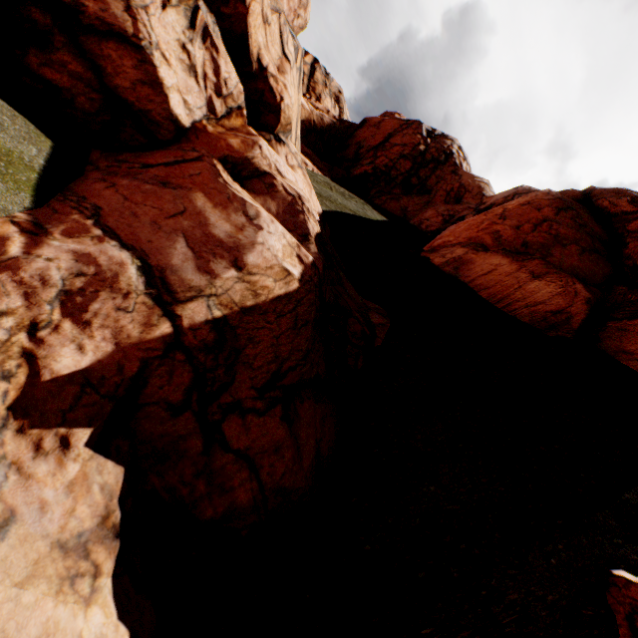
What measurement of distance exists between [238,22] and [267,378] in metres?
11.5

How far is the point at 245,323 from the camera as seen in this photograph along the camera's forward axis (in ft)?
20.7

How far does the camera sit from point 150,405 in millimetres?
5113

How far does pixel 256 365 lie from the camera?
646 cm

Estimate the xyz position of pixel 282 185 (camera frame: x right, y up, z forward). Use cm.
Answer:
(-104, 380, 912)

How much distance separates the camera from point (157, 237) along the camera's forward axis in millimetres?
6148

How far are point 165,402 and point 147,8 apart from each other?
31.1 feet

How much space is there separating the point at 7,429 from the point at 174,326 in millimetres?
2393

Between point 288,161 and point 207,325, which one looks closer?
point 207,325

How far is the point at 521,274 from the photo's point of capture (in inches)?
532

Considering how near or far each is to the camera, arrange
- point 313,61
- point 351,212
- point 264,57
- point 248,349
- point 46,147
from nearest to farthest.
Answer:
point 248,349 → point 46,147 → point 264,57 → point 351,212 → point 313,61

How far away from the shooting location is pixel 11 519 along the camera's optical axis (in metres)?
3.34

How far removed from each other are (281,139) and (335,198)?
7.61m

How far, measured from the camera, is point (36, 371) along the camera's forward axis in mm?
4168

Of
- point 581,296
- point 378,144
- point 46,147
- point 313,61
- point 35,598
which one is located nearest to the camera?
point 35,598

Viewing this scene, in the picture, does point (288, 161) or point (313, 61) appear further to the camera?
point (313, 61)

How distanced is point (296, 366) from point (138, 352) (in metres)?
3.21

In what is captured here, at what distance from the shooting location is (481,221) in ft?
53.2

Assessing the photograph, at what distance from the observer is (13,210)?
5.66 meters

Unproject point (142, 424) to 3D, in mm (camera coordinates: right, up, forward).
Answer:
(-2771, -1647, 4996)

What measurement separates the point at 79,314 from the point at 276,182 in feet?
20.0

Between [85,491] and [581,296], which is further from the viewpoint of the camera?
[581,296]

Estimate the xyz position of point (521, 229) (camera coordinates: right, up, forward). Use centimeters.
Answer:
(922, 405, 1449)
